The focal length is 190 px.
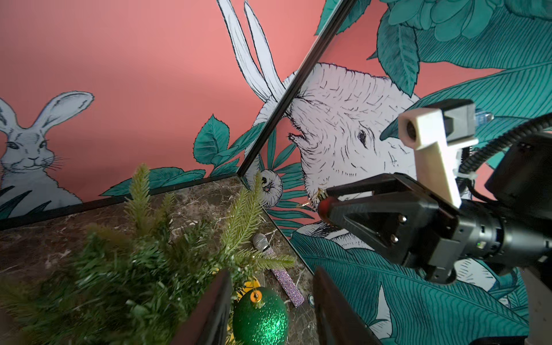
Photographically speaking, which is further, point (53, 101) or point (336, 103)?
point (336, 103)

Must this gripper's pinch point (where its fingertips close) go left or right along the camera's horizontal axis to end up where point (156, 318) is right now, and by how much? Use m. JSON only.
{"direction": "left", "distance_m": 0.082}

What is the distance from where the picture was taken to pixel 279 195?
2.884ft

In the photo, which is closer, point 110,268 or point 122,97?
point 110,268

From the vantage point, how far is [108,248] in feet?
0.52

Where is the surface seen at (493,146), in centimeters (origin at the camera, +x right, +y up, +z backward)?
(19.3, 1.7, -16.8)

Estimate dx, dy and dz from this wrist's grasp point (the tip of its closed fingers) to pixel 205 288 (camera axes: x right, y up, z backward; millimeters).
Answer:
(-58, -48, -74)

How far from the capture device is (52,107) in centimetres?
35.1

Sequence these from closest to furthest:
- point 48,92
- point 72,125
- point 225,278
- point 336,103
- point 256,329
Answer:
point 225,278 < point 256,329 < point 48,92 < point 72,125 < point 336,103

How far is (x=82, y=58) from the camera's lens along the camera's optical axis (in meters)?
0.33

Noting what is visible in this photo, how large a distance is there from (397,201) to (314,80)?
657mm

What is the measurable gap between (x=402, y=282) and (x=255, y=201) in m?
0.67

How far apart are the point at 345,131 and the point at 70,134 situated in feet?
2.42

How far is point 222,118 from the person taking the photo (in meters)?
0.65

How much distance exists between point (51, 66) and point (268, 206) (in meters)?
0.77

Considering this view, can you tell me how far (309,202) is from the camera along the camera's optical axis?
796mm

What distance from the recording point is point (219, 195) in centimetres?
77.2

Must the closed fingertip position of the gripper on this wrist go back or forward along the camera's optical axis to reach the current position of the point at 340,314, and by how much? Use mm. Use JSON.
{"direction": "back", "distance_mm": 30}

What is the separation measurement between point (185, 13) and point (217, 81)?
166 mm

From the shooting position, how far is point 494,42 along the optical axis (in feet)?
1.53

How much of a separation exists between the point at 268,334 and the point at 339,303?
15.1 cm

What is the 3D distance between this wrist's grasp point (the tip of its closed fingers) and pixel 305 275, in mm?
720

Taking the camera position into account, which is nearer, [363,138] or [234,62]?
[234,62]

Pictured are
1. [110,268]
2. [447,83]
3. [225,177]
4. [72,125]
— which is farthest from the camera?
[225,177]

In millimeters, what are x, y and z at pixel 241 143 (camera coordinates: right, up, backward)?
(-126, 97, -823)

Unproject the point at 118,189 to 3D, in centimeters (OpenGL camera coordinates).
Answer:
(-44.7, -6.1, -56.6)

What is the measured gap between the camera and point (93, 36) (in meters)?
0.32
